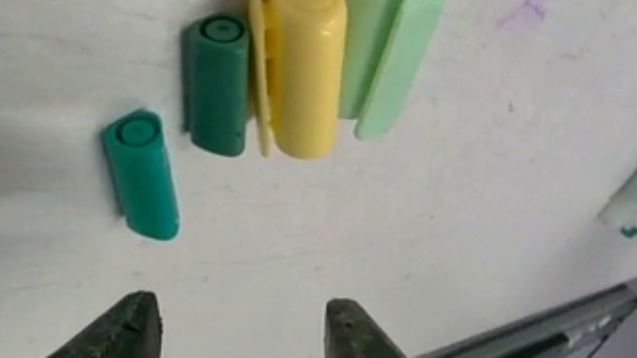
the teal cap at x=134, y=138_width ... 1.2 centimetres
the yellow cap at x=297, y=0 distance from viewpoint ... 14.9 centimetres
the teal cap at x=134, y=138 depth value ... 15.8 centimetres
